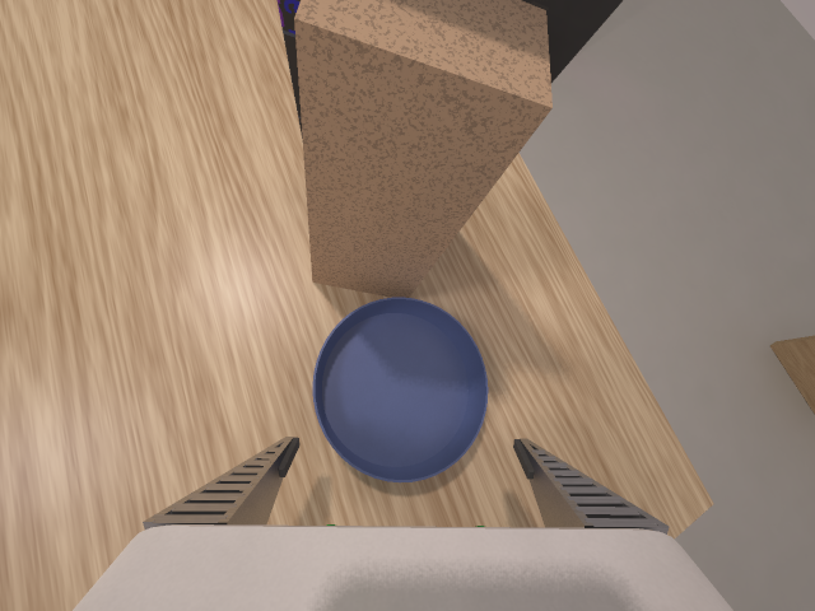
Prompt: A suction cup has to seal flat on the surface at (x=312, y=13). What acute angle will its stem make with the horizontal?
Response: Roughly 90°.

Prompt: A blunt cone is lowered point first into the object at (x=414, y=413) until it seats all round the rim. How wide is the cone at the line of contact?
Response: Roughly 91 millimeters.

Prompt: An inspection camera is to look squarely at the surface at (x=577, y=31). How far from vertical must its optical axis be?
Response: Roughly 76°.

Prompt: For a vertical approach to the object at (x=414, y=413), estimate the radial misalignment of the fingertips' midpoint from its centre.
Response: Roughly 27 millimeters.

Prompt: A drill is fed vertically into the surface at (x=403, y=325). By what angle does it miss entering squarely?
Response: Roughly 0°.

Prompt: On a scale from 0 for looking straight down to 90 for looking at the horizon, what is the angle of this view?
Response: Roughly 23°.

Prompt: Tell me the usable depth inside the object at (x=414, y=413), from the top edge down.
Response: Roughly 16 millimeters.

